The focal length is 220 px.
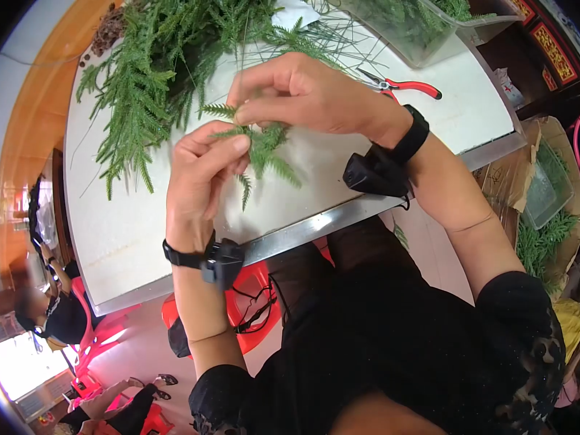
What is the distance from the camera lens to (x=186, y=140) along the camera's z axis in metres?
0.189

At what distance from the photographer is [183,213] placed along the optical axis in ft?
0.637

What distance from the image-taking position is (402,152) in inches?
6.85

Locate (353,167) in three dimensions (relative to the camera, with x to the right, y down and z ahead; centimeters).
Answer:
(5.7, -4.6, 19.2)

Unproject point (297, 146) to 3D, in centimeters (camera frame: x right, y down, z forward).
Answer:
(1.0, -9.1, 27.4)

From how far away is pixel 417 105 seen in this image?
244 mm

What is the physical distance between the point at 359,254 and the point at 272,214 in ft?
0.911

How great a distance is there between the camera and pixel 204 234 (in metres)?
0.229

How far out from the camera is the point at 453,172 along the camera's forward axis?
180mm

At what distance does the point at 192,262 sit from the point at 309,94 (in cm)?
21.2

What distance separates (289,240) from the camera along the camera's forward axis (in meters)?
0.284

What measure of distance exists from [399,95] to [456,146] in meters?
0.109

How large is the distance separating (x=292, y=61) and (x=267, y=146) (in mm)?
75

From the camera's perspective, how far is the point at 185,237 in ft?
0.694

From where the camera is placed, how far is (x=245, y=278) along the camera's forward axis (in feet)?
2.735

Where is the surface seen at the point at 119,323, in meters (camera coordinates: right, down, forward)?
(-1.444, 0.880, 1.298)
